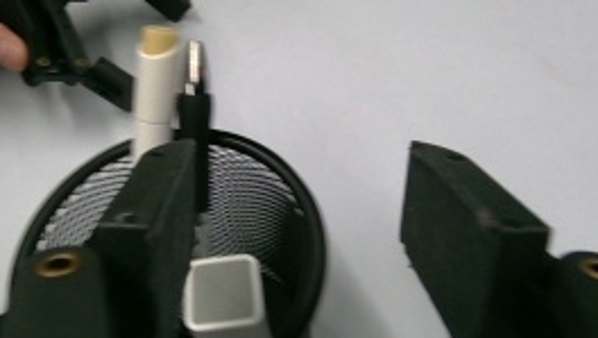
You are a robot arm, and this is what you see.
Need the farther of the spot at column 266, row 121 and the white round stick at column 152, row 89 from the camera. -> spot at column 266, row 121
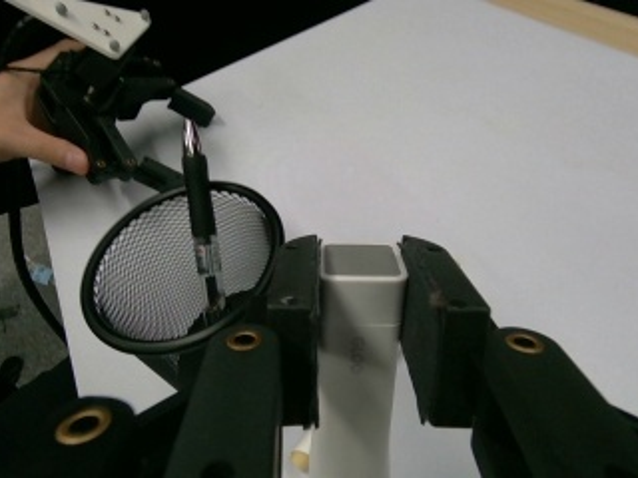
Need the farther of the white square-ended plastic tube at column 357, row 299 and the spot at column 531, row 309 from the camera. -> spot at column 531, row 309
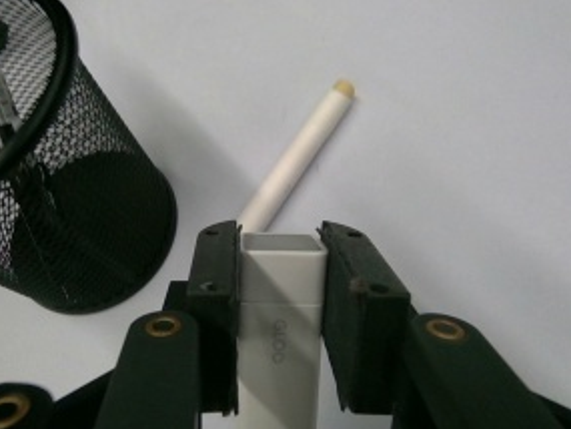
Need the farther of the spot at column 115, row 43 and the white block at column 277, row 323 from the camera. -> spot at column 115, row 43
